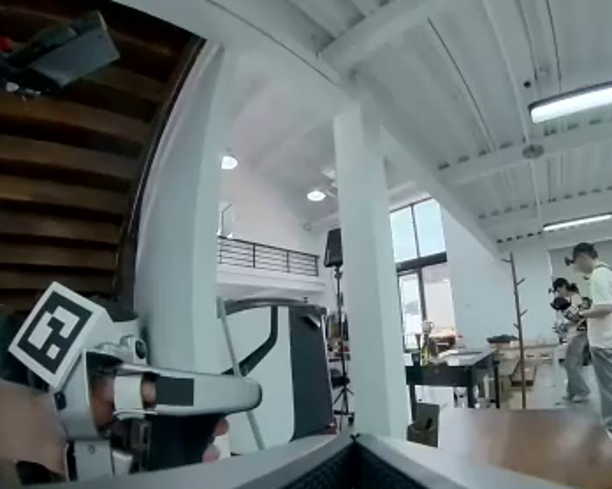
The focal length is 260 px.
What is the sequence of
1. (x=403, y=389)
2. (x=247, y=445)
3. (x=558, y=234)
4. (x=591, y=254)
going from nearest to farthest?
1. (x=247, y=445)
2. (x=403, y=389)
3. (x=591, y=254)
4. (x=558, y=234)

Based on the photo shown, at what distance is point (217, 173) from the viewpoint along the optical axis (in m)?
1.148

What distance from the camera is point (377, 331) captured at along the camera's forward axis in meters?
1.262

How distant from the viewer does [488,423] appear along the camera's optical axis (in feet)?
2.196

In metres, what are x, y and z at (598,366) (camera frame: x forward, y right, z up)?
(1.104, 2.170, -0.797)

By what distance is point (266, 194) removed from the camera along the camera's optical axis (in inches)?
300.88

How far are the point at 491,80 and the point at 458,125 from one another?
1.860ft

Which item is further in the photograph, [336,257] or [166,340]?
[336,257]

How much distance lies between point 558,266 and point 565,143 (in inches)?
133.42

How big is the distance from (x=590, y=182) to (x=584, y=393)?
2.714 m

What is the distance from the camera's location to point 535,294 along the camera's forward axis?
385.7 cm

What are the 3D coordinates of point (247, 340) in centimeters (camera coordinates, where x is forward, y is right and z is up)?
(129.3, -31.1, -47.5)

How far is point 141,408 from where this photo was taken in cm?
14.9

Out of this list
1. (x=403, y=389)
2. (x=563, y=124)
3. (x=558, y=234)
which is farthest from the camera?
(x=558, y=234)

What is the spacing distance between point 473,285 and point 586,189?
2794mm

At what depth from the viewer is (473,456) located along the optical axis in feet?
1.596

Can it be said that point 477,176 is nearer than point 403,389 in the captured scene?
No

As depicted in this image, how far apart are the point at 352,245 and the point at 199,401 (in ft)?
4.591

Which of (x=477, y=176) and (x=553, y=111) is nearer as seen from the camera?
(x=553, y=111)

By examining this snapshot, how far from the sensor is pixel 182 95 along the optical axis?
194.4 cm

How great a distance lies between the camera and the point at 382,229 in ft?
4.862

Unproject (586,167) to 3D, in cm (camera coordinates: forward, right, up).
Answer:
(214.3, 320.0, 113.6)

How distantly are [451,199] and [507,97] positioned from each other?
139.9 cm
